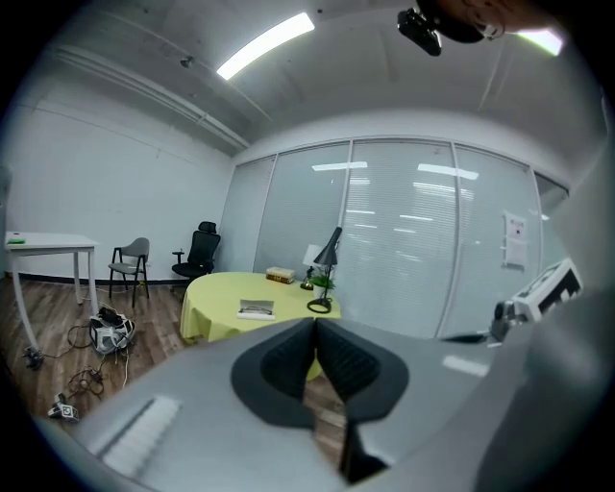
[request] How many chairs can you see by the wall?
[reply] There are two chairs.
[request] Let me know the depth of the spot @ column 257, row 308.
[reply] Along the camera's viewing axis, the spot @ column 257, row 308 is 60.7cm out.
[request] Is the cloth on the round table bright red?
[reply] No, it's yellow-green.
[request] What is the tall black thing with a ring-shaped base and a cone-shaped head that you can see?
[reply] It is a desk lamp.
